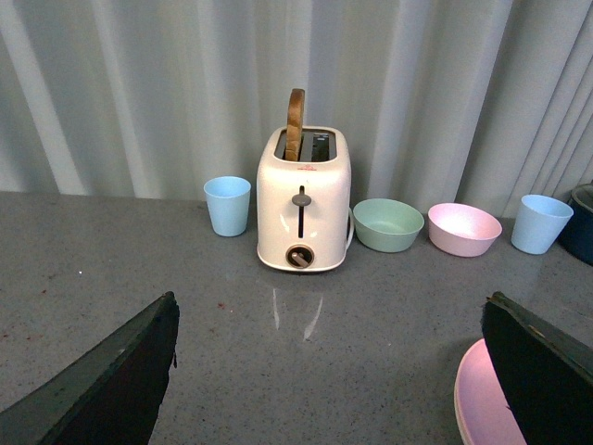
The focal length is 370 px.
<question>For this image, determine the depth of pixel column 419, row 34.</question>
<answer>0.578 meters.</answer>
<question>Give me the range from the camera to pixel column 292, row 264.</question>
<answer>0.529 meters.</answer>
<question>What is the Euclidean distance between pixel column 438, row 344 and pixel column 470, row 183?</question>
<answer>0.397 meters.</answer>
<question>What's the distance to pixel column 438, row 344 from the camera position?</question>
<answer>0.453 meters.</answer>
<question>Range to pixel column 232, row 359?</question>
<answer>0.423 meters.</answer>
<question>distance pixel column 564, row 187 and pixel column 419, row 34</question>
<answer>0.417 meters.</answer>
